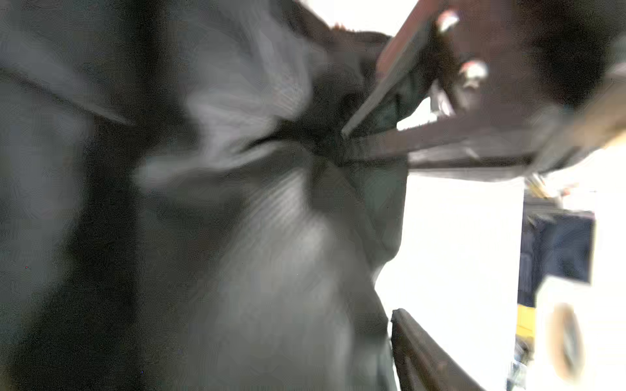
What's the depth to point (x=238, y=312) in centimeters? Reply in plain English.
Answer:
The camera sees point (x=238, y=312) at a depth of 6.3 cm.
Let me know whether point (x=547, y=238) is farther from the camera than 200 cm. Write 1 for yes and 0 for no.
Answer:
0
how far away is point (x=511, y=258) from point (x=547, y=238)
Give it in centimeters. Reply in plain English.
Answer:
Straight-line distance, point (x=547, y=238) to point (x=511, y=258): 28.8 cm.
